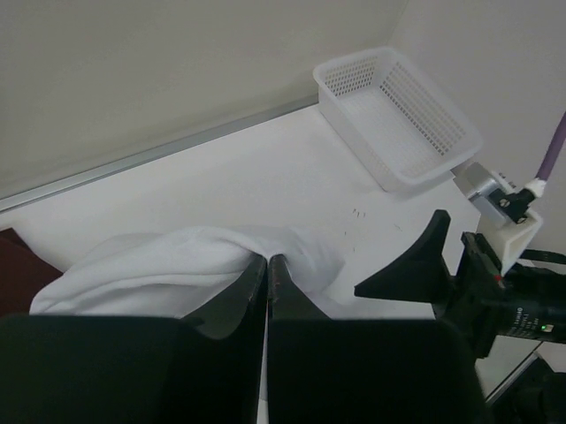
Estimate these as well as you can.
- Say which is more distant from the camera: the spot at <426, 134> or the white cloth at <176, 265>. Answer in JSON.
- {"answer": "spot at <426, 134>"}
- How far is it from the white cloth at <176, 265> over to the spot at <234, 246>, in inches? Answer in JSON.
- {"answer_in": 1.3}
- what's the gap in depth from the spot at <151, 109> to the spot at <332, 140>
(in inches) Answer in JSON.
- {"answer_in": 7.1}
- Please tell me the depth of the spot at <329, 71> as seen from the camera. (in inches) Answer in JSON.
- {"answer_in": 30.8}
